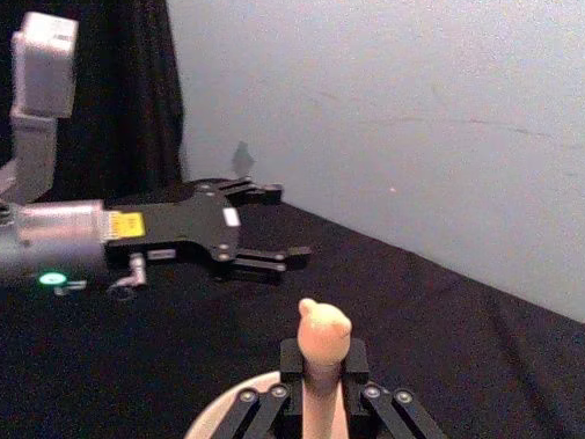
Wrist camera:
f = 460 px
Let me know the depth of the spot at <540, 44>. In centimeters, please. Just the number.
40.7

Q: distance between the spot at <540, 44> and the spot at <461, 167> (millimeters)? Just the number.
146

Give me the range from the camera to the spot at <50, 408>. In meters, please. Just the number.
0.358

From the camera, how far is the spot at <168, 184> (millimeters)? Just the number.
999

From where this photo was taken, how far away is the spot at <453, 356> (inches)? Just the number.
15.7

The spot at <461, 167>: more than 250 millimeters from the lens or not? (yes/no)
Yes

